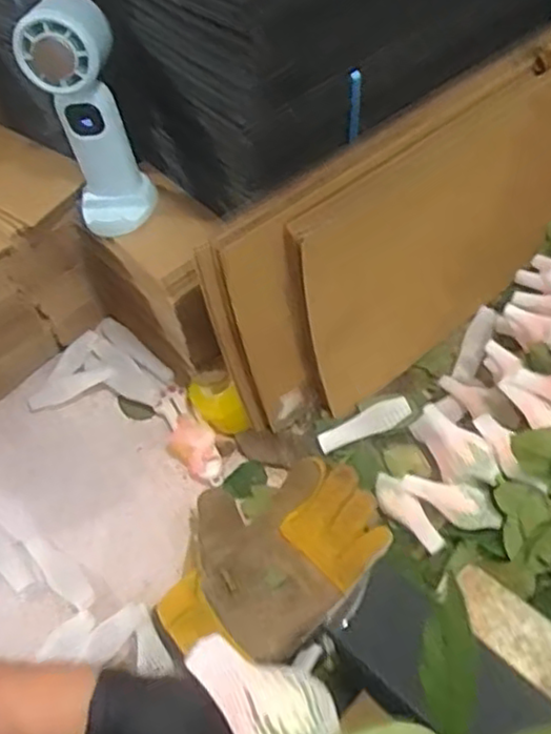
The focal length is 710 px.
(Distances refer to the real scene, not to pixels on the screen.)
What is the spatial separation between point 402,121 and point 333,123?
2.97 inches

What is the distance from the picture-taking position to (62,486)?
0.675m

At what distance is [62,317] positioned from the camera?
72.1 centimetres

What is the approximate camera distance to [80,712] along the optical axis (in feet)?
1.306

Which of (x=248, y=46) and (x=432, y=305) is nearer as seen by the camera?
(x=248, y=46)

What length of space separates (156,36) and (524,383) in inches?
15.35

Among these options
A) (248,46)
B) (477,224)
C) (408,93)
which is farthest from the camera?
(477,224)

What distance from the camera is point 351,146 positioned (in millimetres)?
566

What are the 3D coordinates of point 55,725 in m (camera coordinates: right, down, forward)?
(-0.116, 0.188, 0.392)

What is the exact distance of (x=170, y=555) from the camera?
0.626m

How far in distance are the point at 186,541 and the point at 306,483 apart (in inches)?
4.54

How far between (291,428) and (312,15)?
36.0cm

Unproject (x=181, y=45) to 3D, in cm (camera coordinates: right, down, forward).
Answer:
(-6.5, -22.4, 49.1)

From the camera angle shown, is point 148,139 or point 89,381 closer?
point 148,139

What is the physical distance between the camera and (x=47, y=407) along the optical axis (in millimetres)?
721

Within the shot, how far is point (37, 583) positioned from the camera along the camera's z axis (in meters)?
0.616

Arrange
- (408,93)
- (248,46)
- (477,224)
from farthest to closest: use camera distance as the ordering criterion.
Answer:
(477,224)
(408,93)
(248,46)

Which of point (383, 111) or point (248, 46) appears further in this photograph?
point (383, 111)

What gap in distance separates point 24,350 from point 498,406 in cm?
45.5

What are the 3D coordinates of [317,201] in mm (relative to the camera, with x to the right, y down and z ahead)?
(33, -130, 552)

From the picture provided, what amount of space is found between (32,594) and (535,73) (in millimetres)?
634

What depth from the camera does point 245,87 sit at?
46.2 centimetres

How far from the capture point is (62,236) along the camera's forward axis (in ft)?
2.195
